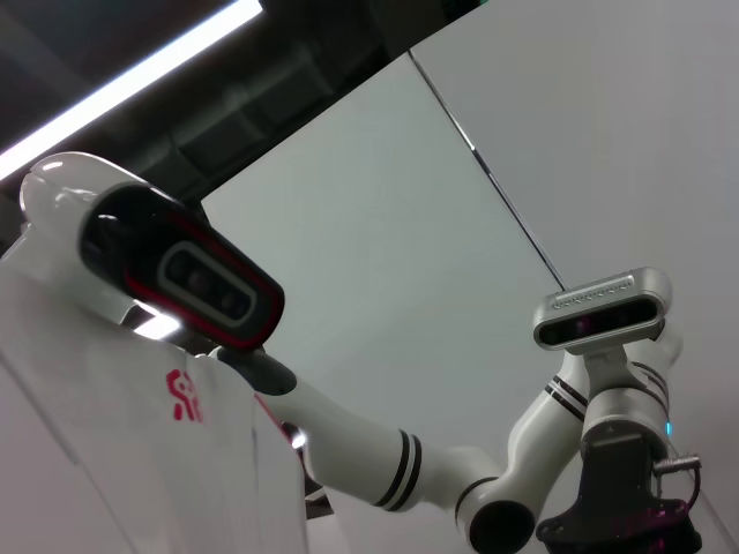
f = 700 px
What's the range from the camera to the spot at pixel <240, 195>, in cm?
Approximately 104.7 centimeters
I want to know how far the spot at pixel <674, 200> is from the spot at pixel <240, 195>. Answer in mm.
Approximately 597 millimeters
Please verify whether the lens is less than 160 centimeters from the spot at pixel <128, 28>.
No
